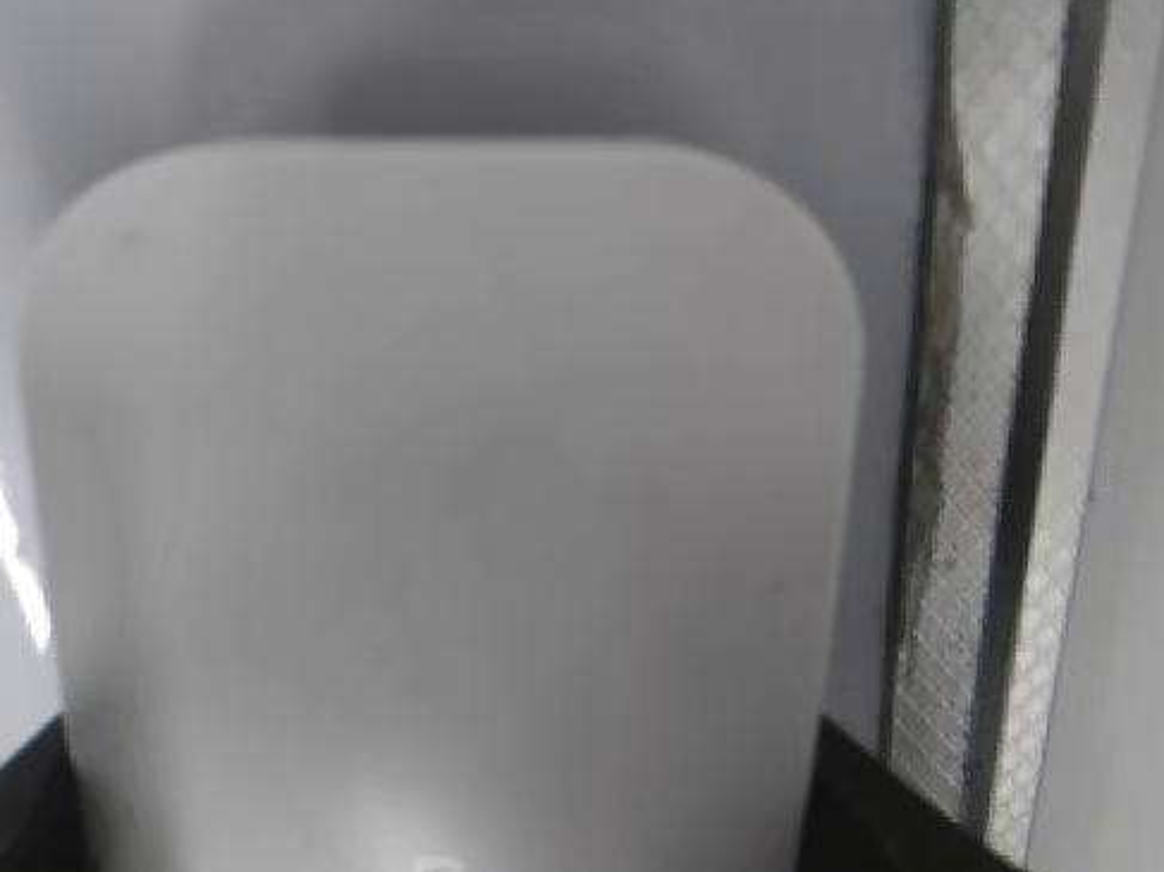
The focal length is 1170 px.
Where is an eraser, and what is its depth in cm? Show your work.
Position in the image: (440, 634)
Edge pixels: (56, 637), (830, 637)
Size in pixels = 830 - 56 = 774 px
True size: about 6.0 cm
Distance from the camera = focal length * true size / size in pixels = 1170 * 6.0 / 774 = 9.1 cm
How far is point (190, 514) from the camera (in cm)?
8.6
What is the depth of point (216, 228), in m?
0.078
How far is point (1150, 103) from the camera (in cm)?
10.8
